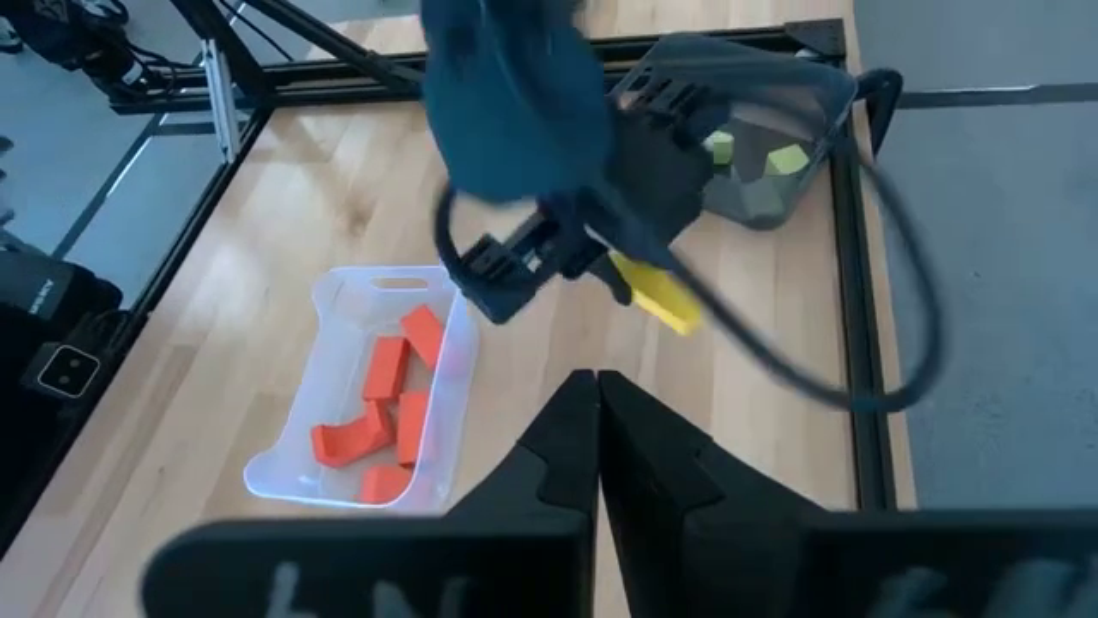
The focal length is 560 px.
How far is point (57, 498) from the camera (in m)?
0.524
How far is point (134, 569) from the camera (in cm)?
47.1
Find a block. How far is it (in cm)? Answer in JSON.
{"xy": [345, 443], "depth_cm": 46.6}
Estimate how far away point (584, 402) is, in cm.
8.7
